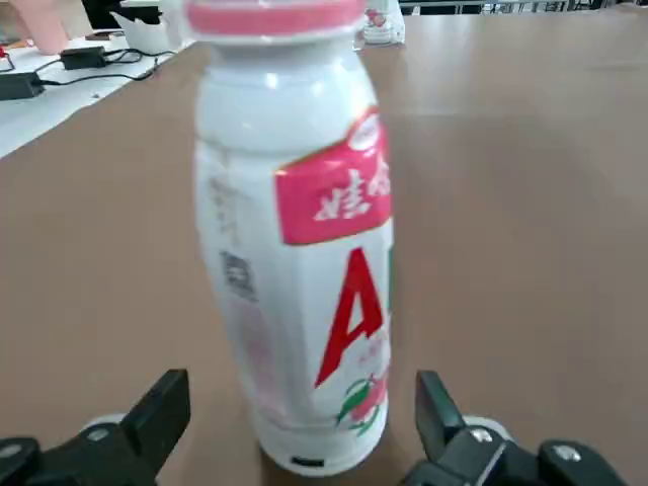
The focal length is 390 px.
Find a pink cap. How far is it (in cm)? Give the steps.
Pixel: (213, 17)
Edge pixels: (188, 18), (359, 18)
Size in pixels = 359 - 188 = 171 px
True size ≈ 3.5 cm
Depth = focal length · true size / size in pixels = 390 · 3.5 / 171 = 8.0 cm
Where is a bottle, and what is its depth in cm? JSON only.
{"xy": [294, 189], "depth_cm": 8.7}
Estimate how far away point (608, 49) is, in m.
0.723
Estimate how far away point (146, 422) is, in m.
0.108
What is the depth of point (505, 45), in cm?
79.0
